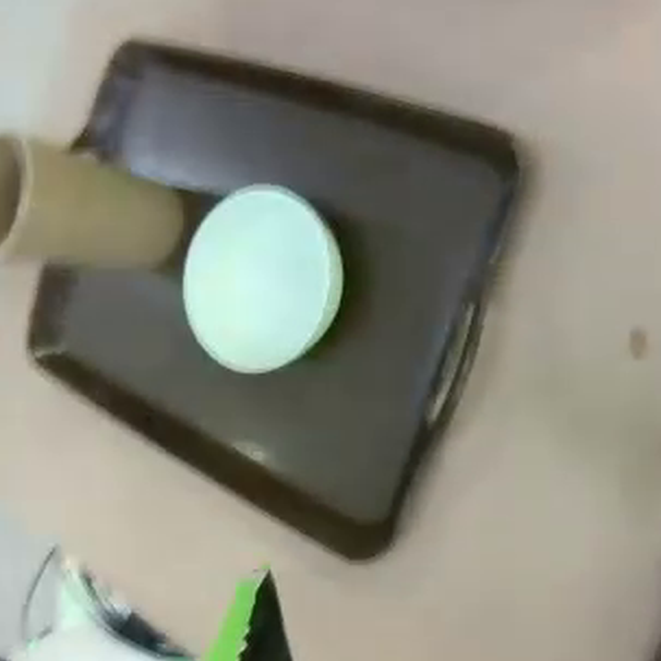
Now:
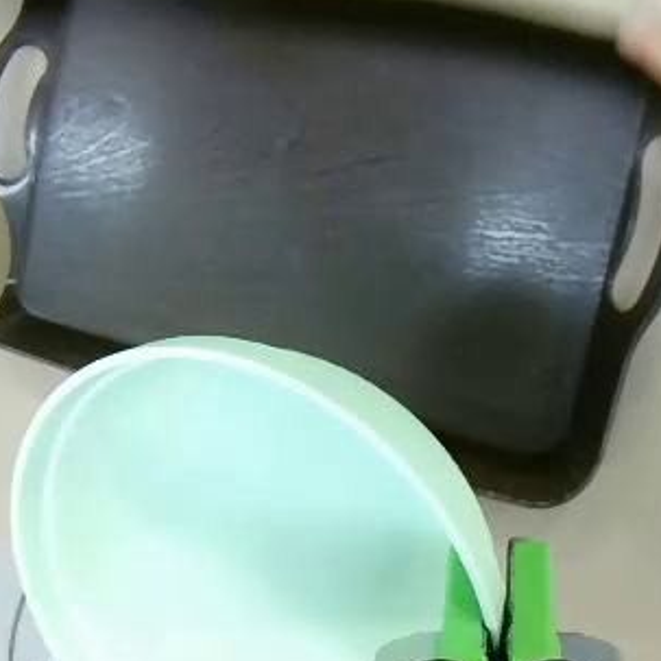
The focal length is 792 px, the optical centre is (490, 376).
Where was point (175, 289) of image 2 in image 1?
[158, 354]
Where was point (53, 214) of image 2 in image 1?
[91, 277]
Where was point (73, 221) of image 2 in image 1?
[102, 290]
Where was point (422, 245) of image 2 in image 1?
[311, 356]
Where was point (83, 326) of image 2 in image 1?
[99, 367]
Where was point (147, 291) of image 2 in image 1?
[140, 351]
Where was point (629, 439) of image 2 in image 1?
[432, 527]
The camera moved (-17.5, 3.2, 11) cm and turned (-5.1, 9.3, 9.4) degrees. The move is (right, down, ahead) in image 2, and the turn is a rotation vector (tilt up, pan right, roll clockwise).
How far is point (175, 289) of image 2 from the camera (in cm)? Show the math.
Same point in image 1: (158, 354)
Lens distortion: too large to triangulate
Estimated depth ≈ 42.0 cm
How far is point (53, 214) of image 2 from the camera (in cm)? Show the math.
Same point in image 1: (91, 277)
Lens distortion: too large to triangulate
Estimated depth ≈ 42.8 cm
